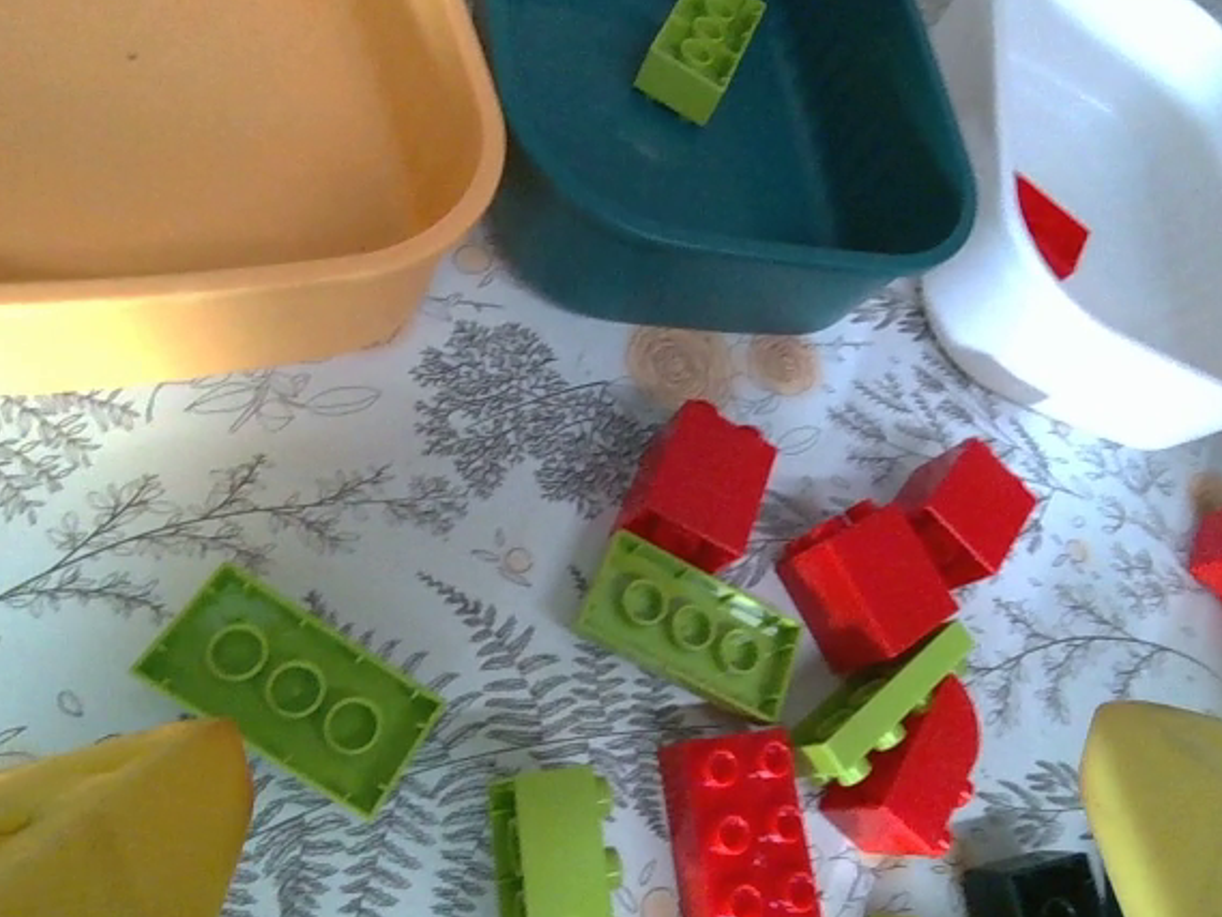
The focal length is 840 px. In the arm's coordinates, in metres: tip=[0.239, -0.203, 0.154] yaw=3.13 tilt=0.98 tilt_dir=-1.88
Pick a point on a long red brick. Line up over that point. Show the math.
Long red brick: pixel (748, 845)
Where the gripper would land: (441, 818)
Offset right in the image ≈ 0.072 m
Offset up in the image ≈ -0.006 m
Image right, in the arm's axes = (cos(yaw), sin(yaw)) = (cos(3.13), sin(3.13)) = (-1.000, 0.012)
Image up, in the arm's axes = (-sin(yaw), cos(yaw)) = (-0.012, -1.000)
Move = offset right · image right + offset up · image up = 0.072 · (-1.000, 0.012) + (-0.006) · (-0.012, -1.000) = (-0.072, 0.007) m
Target = tip + move = (0.239, -0.203) + (-0.072, 0.007) = (0.167, -0.196) m
Distance to move = √((-0.072)² + 0.007²) = 0.072 m
Lined up before the move (within 0.02 m)? 0.072 ≥ 0.02, so no
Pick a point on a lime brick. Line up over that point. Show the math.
Lime brick: pixel (701, 39)
Where the gripper would land: (441, 818)
Offset right in the image ≈ 0.063 m
Offset up in the image ≈ 0.273 m
Image right, in the arm's axes = (cos(yaw), sin(yaw)) = (cos(3.13), sin(3.13)) = (-1.000, 0.012)
Image up, in the arm's axes = (-sin(yaw), cos(yaw)) = (-0.012, -1.000)
Move = offset right · image right + offset up · image up = 0.063 · (-1.000, 0.012) + 0.273 · (-0.012, -1.000) = (-0.066, -0.272) m
Target = tip + move = (0.239, -0.203) + (-0.066, -0.272) = (0.173, -0.475) m
Distance to move = √((-0.066)² + (-0.272)²) = 0.280 m
Lined up before the move (within 0.02 m)? 0.280 ≥ 0.02, so no
